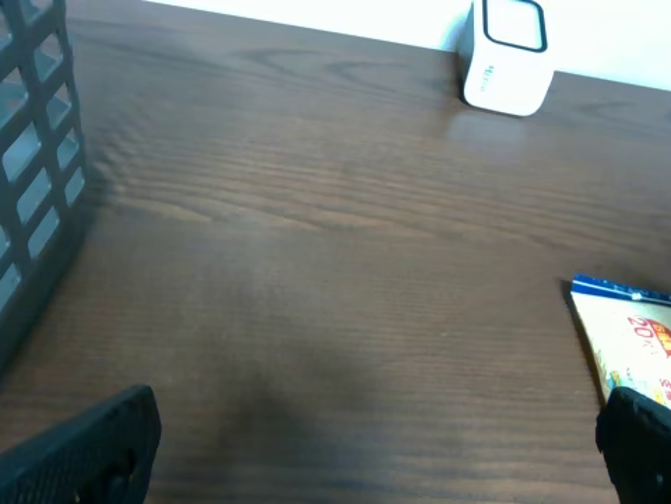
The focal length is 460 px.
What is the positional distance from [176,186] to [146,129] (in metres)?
0.07

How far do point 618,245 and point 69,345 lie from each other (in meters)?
0.39

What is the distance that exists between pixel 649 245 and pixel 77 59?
525mm

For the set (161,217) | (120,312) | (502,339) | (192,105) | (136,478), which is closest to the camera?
(136,478)

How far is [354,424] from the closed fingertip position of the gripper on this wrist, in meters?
0.15

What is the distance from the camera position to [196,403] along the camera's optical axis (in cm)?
22.7

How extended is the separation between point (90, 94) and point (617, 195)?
1.564ft

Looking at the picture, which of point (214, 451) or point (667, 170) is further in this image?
point (667, 170)

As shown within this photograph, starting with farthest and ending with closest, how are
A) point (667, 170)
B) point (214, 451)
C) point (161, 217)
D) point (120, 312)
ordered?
1. point (667, 170)
2. point (161, 217)
3. point (120, 312)
4. point (214, 451)

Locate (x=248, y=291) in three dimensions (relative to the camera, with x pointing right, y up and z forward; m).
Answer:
(-0.051, -0.024, 0.276)

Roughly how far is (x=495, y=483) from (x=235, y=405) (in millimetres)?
136

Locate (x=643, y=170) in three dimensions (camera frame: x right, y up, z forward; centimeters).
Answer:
(32.8, 8.7, 45.3)

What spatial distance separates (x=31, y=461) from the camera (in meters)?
0.07

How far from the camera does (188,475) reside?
205 millimetres

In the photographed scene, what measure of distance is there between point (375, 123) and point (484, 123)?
0.403ft

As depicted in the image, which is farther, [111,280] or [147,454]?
[111,280]

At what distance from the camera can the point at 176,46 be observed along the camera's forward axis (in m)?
0.46

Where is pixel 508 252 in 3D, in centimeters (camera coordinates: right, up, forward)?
(13.1, -0.1, 33.4)

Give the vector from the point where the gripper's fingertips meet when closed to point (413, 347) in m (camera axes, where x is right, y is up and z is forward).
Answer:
(0.039, -0.023, 0.171)

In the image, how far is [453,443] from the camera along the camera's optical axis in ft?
0.76

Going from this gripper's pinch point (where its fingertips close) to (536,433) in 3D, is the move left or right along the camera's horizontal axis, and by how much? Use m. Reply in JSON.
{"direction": "right", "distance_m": 0.103}

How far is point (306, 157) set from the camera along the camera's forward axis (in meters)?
0.37

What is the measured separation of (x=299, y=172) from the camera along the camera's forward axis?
35.9 centimetres

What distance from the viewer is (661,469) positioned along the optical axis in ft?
0.23

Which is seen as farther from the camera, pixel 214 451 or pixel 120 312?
pixel 120 312

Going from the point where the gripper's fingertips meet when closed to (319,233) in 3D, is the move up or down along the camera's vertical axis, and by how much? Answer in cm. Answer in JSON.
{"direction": "up", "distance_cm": 4.7}

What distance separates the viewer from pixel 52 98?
0.768ft
